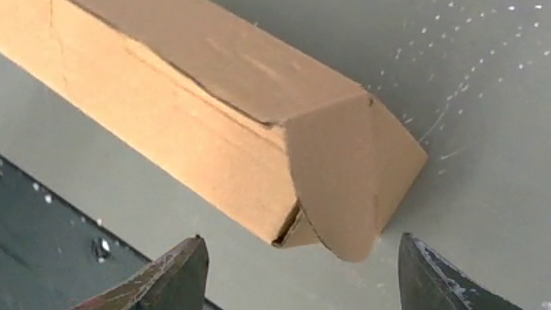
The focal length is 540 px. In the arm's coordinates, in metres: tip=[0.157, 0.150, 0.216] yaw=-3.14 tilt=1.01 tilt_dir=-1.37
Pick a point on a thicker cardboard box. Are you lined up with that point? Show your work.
Thicker cardboard box: at (313, 189)
Going straight down, the gripper lands at: (403, 240)
Gap right in the image: about 0.006 m (measured parallel to the ground, though from here the point appears left of the landing spot)
Gap up in the image: about 0.015 m
Image right, in the arm's axes = (cos(yaw), sin(yaw)) = (cos(-3.14), sin(-3.14)) = (-1.000, -0.002)
Image up, in the arm's axes = (-sin(yaw), cos(yaw)) = (0.002, -1.000)
Move = gap right * image right + gap up * image up = 0.006 * (-1.000, -0.002) + 0.015 * (0.002, -1.000) = (-0.006, -0.015) m
New position = tip + move = (0.157, 0.150) + (-0.006, -0.015) = (0.151, 0.135) m
Distance to move = sqrt((-0.006)^2 + (-0.015)^2) = 0.016 m
Lined up (within 0.02 m)? 0.016 < 0.02, so yes
